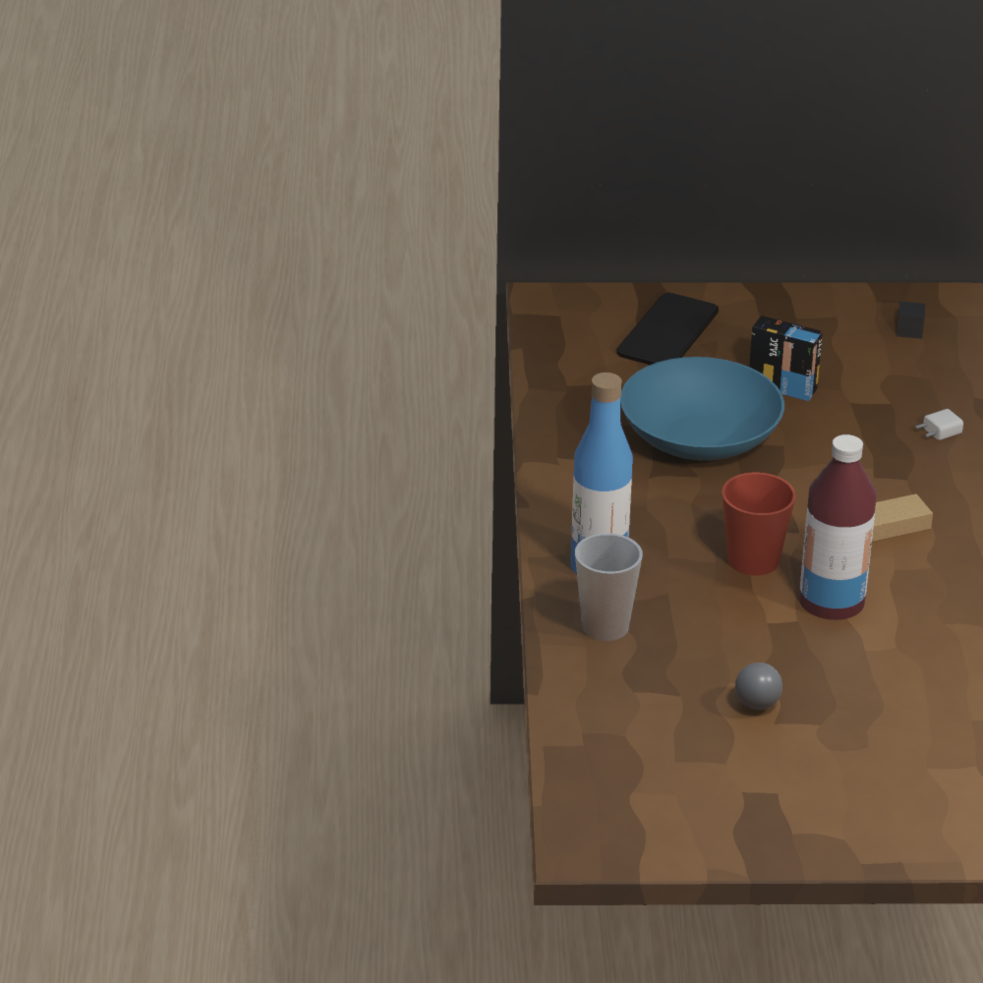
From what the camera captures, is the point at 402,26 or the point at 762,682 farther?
the point at 402,26

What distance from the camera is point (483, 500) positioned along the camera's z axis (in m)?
4.36

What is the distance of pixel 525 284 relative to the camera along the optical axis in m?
3.51

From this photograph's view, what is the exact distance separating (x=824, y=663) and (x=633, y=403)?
0.47 meters

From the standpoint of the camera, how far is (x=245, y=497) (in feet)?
14.31

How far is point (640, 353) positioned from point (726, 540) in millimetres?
406

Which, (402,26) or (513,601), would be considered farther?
(402,26)

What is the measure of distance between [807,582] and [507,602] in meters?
0.96

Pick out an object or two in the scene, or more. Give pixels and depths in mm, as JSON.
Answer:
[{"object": "box", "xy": [900, 517], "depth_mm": 3082}]

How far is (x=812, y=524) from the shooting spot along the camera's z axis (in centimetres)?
292.2

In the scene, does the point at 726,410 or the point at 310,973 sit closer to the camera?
the point at 726,410

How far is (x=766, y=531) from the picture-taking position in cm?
298.8

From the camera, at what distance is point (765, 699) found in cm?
282.2

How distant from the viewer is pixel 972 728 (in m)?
2.83

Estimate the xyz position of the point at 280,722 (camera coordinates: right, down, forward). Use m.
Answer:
(-0.288, 0.316, 3.930)

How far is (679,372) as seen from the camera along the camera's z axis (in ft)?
10.79

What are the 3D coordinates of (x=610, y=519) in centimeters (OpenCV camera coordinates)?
(12.3, 2.9, 297.4)

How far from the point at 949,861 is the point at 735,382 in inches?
30.70
